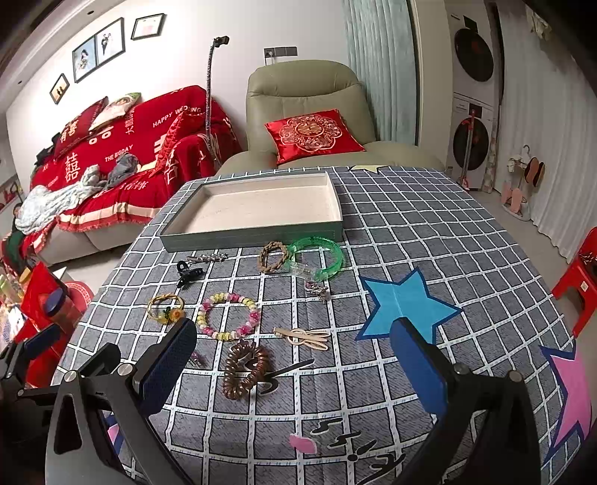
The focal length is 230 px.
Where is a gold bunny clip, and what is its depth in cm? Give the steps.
Position in the image: (304, 337)
Endpoints: (274, 333), (327, 341)
Apparent size = √((327 − 274)² + (341 − 333)²) = 54 px
Physical size ≈ 5.3 cm
Distance from the camera = focal length × physical size / apparent size = 230 × 5.3 / 54 = 22.6 cm
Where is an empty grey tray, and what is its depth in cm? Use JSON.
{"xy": [253, 238], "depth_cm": 32.9}
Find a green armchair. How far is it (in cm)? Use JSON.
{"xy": [308, 108], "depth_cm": 115.6}
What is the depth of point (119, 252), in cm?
135.8
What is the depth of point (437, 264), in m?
0.273
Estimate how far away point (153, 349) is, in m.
0.075
